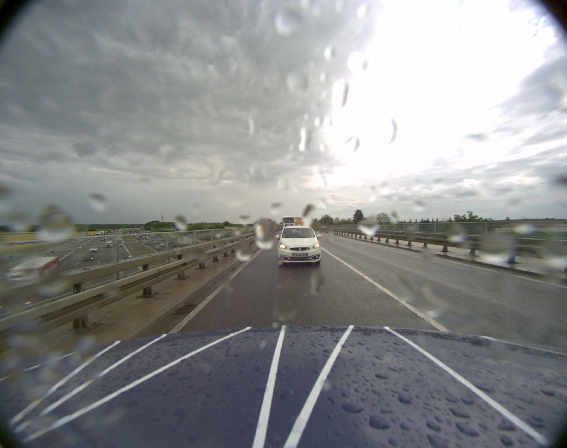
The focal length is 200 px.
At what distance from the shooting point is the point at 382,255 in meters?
9.58

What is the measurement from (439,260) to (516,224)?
4.64 meters

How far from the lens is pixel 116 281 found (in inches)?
132

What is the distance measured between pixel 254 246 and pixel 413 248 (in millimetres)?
10231

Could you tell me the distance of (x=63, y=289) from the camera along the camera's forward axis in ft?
8.51

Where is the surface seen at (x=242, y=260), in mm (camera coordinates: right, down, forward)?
(-1983, 1618, 9313)

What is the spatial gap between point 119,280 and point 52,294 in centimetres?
99

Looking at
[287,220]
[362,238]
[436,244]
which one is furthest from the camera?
[287,220]

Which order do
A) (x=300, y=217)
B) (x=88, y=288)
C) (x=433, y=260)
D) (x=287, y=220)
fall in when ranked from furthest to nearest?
1. (x=300, y=217)
2. (x=287, y=220)
3. (x=433, y=260)
4. (x=88, y=288)

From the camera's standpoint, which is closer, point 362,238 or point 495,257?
point 495,257

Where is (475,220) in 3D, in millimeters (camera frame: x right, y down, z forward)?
(40216, -1295, 41900)

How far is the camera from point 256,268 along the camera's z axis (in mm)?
7739

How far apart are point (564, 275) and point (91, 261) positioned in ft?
36.3

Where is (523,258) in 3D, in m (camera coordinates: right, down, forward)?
(6.97, 0.94, 5.82)

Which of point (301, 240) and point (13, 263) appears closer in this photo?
point (13, 263)

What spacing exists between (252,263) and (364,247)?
26.1 feet

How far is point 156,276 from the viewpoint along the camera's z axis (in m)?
4.00

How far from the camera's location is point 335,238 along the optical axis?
67.4 feet

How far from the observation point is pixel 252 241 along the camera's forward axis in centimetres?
1510

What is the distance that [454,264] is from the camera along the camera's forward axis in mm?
7371

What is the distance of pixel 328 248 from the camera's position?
13.2 meters

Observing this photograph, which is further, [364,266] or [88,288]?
[364,266]

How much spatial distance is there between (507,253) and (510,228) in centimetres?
474
